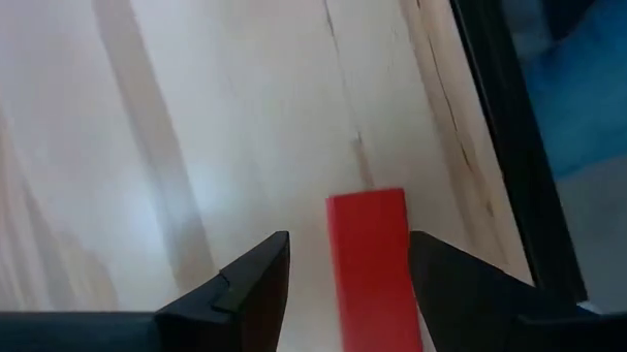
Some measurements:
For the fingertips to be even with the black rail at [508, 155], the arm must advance 4.4 cm.
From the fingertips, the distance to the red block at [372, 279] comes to 2.2 cm.
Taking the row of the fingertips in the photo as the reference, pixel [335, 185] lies above it.
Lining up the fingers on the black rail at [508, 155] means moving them 7.3 cm right and 2.0 cm up.
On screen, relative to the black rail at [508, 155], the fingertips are lower.
